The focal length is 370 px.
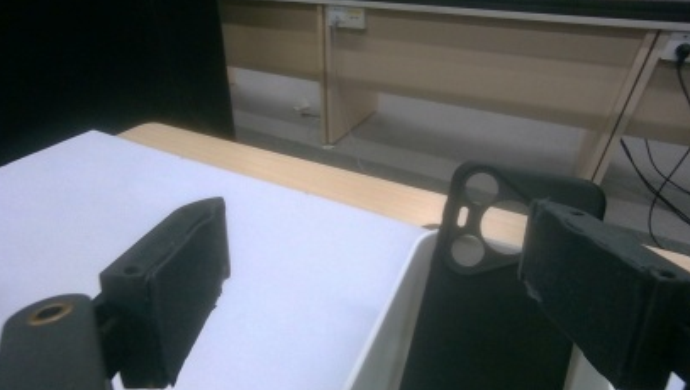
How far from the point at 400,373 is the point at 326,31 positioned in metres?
1.596

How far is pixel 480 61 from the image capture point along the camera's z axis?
1411 millimetres

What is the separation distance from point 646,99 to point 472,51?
592mm

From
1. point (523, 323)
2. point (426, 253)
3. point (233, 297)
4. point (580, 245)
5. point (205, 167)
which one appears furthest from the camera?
point (205, 167)

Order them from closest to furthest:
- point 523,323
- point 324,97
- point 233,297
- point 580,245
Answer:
point 580,245, point 523,323, point 233,297, point 324,97

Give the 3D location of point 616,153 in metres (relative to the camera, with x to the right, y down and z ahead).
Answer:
(1.141, -0.175, 1.552)

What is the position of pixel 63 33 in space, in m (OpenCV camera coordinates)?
(-0.876, -0.504, 1.123)

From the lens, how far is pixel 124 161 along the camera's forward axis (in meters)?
0.484

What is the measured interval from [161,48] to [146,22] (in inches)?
3.84

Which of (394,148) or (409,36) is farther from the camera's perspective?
(394,148)

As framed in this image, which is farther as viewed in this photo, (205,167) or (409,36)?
(409,36)

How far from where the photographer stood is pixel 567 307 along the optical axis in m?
0.082

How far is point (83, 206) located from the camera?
0.405m

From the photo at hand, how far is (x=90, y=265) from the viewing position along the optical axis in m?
0.331

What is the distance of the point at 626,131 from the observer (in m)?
1.297

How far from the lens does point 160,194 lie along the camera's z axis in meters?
0.425

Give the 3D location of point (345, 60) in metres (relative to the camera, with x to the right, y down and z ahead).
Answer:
(-0.001, -0.601, 1.635)

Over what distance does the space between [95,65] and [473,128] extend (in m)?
1.808

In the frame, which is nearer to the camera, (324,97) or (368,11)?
(368,11)

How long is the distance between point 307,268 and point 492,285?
17.3 centimetres

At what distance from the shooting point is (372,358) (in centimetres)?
16.9

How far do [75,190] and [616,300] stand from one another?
0.514 metres

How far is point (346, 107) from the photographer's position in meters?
1.915
